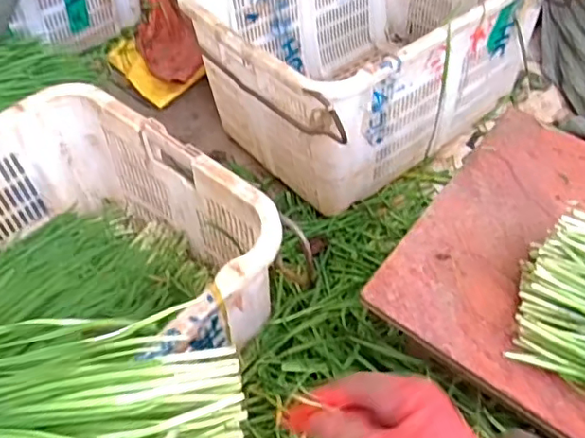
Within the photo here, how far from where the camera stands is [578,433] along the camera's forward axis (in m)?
0.54

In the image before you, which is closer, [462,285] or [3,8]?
[462,285]

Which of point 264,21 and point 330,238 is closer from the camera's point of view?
point 330,238

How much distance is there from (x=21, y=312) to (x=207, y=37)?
575 millimetres

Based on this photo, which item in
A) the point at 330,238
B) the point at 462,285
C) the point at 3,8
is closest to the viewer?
the point at 462,285

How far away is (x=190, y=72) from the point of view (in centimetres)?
134.0

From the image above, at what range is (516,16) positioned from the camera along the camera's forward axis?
112.3cm

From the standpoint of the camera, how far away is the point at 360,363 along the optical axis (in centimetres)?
71.6

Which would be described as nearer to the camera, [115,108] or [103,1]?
[115,108]

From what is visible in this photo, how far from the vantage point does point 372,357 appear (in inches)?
28.22

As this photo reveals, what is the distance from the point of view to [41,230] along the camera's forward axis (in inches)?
38.33

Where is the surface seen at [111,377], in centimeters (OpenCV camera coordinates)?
(-11.7, 10.3, 39.1)

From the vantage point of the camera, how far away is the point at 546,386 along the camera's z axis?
561 millimetres

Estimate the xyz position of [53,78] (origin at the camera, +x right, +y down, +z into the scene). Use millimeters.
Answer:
(-478, -281, 1175)

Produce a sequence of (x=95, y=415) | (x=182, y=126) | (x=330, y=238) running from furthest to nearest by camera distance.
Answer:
(x=182, y=126)
(x=330, y=238)
(x=95, y=415)

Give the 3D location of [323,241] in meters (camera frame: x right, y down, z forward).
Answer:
(0.058, 0.042, 1.091)

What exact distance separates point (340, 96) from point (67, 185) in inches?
18.54

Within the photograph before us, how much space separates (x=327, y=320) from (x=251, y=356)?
129 mm

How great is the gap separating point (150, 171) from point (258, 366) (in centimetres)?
34.9

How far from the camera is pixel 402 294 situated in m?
0.62

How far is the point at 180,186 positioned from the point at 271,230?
225mm

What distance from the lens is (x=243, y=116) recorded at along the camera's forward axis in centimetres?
118.6

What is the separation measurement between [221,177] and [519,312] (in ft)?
1.26
